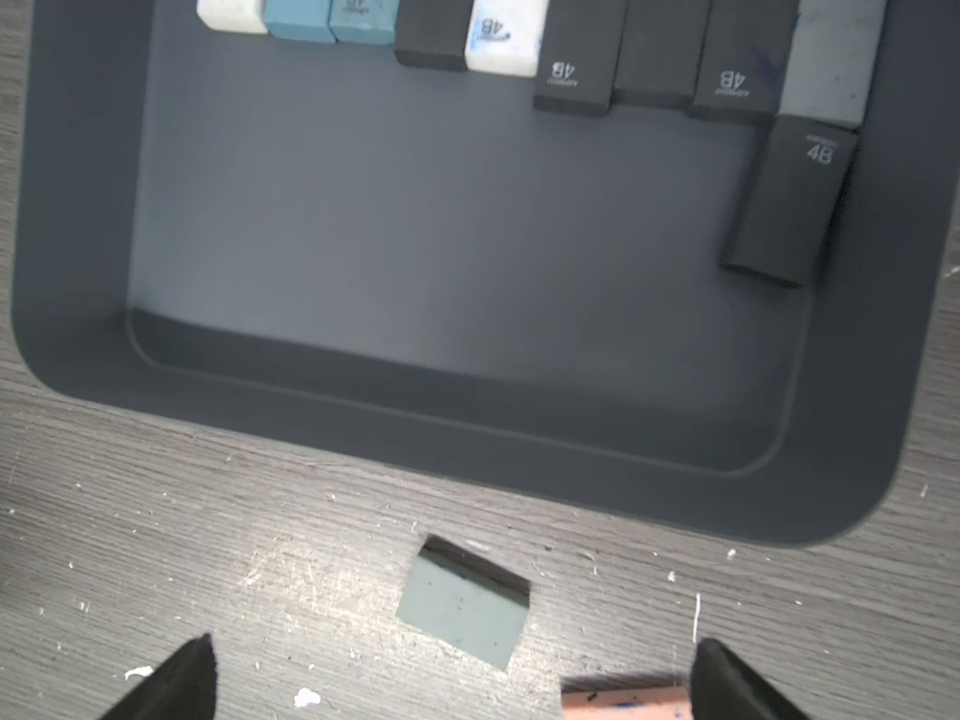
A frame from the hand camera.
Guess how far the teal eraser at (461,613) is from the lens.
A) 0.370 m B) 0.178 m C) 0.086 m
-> B)
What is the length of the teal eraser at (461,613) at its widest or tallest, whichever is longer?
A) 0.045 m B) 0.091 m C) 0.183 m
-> A)
